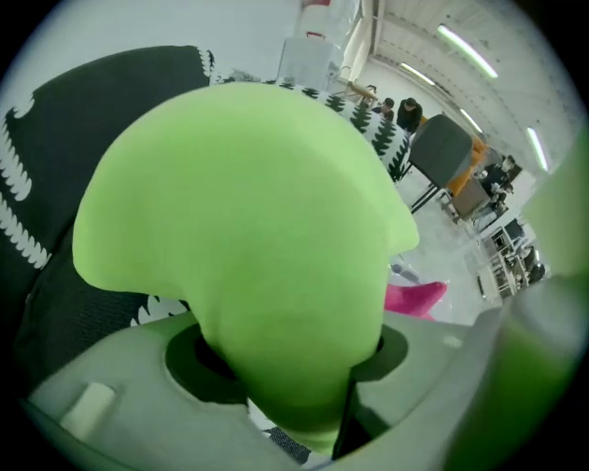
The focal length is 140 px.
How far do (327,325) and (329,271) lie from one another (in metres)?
0.02

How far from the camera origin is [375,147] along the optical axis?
0.911 ft

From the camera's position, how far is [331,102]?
24.9cm

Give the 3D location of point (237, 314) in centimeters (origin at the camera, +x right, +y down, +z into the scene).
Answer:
(-2.4, 3.3, 5.3)

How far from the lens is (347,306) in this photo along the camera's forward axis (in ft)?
0.17

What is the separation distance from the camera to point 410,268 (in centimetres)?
38.6

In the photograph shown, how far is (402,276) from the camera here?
0.41 metres

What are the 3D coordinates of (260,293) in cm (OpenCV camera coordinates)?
(-1.3, 2.2, 5.1)

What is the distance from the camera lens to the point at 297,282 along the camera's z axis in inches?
1.94

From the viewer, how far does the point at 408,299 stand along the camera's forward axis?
1.065 ft

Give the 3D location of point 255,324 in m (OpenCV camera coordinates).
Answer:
(-0.016, 0.037, 0.051)

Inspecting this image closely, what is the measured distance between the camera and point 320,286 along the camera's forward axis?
49 mm

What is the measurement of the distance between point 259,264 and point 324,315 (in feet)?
0.10

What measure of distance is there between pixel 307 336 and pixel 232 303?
33mm

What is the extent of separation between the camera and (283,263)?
1.97 inches
